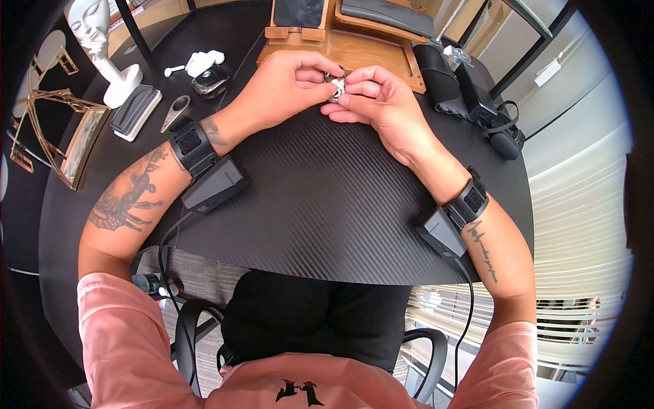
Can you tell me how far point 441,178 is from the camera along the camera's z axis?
19.6 cm

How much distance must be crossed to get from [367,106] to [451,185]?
0.407 ft

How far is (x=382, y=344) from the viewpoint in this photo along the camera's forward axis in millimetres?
383

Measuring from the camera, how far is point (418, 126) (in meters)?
0.189

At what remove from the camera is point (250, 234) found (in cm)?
23.7

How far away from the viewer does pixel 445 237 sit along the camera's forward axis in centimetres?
19.3

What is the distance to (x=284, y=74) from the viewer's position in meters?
0.180

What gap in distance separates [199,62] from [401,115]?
0.331 metres

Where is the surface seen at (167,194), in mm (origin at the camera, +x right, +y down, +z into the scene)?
(-164, -6, 181)

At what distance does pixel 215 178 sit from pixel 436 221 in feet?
0.740

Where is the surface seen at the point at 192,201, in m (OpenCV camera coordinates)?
(-0.128, 0.000, 0.184)

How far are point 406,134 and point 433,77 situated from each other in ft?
0.717

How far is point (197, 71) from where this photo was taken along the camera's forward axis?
0.250 metres

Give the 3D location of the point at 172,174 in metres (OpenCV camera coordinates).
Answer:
(-0.151, -0.026, 0.174)

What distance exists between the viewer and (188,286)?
840 mm

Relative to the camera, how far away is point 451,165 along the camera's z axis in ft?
0.616
